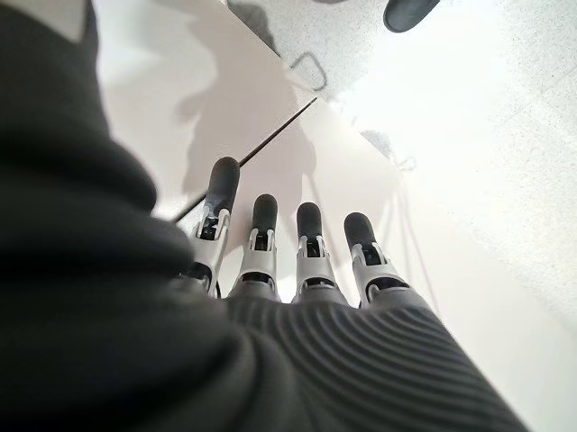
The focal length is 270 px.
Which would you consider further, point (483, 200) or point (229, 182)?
point (483, 200)

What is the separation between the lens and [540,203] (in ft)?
1.630

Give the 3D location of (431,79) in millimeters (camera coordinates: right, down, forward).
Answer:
(292, -242, 464)

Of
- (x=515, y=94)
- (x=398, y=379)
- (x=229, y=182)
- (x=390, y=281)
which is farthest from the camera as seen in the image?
(x=515, y=94)

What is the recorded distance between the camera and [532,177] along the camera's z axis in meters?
0.483

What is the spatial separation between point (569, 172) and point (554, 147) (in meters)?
0.058

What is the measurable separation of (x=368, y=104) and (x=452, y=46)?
151 mm

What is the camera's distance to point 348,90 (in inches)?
19.97

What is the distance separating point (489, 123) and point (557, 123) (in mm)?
106

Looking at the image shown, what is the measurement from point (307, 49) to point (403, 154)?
27.3cm

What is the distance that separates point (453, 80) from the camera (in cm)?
45.6

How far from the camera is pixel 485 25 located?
1.345ft

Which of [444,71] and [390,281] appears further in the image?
[444,71]

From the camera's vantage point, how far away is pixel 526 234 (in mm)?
526

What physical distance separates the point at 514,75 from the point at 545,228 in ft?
0.999

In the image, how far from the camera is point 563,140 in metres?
0.444

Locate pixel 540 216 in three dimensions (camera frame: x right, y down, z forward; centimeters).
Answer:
(53.6, -0.1, 50.6)

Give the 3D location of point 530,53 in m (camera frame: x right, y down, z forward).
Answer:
(0.423, -0.261, 0.406)

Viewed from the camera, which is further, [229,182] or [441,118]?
[441,118]

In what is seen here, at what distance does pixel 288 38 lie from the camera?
496 millimetres

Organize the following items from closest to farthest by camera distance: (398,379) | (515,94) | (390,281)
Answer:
(398,379) → (390,281) → (515,94)

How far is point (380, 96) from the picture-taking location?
0.498 m

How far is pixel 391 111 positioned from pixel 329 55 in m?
0.156
